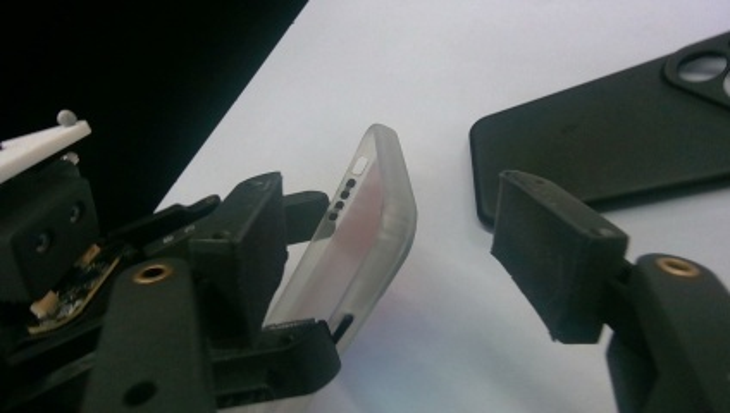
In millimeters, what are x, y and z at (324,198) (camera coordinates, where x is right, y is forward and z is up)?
(-19, 176, 3)

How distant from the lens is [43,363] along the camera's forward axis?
0.384ft

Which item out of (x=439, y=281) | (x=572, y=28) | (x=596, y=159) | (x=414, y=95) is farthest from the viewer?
(x=414, y=95)

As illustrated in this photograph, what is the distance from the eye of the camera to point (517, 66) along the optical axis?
0.830 ft

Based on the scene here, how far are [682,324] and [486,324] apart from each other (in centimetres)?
14.0

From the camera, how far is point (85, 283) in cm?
14.2

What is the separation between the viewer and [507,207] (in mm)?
100

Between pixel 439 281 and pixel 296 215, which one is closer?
pixel 296 215

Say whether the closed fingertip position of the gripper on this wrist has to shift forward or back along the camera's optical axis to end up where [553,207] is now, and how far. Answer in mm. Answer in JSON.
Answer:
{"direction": "back", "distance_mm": 30}

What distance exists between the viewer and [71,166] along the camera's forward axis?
147mm

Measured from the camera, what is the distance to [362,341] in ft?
0.729

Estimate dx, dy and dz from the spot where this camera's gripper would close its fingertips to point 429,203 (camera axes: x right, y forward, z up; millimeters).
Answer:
(33, 128, 8)

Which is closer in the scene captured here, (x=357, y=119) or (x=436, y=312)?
(x=436, y=312)

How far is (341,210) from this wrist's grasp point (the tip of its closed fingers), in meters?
0.071

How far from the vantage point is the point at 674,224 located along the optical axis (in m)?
0.164

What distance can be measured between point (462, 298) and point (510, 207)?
0.378 ft

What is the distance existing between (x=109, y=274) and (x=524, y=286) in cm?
14.9

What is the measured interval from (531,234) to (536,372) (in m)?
0.109

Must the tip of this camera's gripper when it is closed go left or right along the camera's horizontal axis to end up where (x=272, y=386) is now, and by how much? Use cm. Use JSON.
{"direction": "left", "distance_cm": 3.5}

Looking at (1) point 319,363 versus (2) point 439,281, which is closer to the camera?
(1) point 319,363

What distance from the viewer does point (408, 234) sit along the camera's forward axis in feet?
0.340

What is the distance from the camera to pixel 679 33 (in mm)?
202

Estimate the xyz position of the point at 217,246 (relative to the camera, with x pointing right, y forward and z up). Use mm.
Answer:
(-28, 71, -8)

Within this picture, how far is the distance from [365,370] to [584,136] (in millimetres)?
174

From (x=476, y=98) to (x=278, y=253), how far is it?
0.209 meters

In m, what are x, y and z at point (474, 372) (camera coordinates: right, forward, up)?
(0.053, 0.181, -0.081)

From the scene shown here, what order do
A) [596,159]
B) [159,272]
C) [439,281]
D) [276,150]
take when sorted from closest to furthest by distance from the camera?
[159,272] → [596,159] → [439,281] → [276,150]
